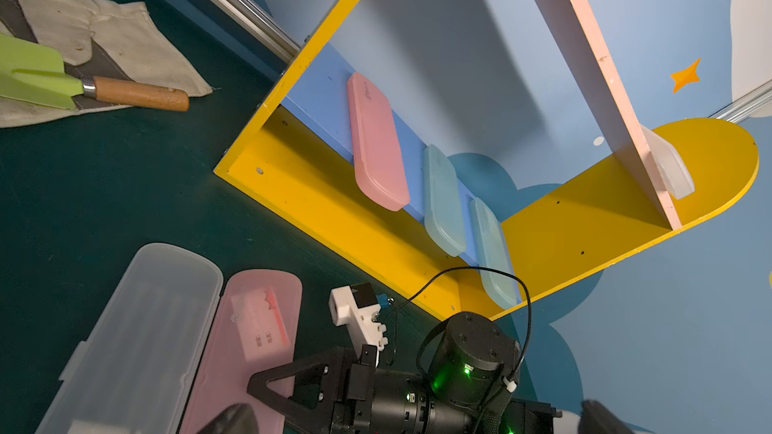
The left/right displacement of the pink case at pixel <377, 162> relative to the tool tip is 47 millimeters to the left.
The along-axis distance from the fingertips to the pink case at pixel <377, 162> works out to 301 millimeters.
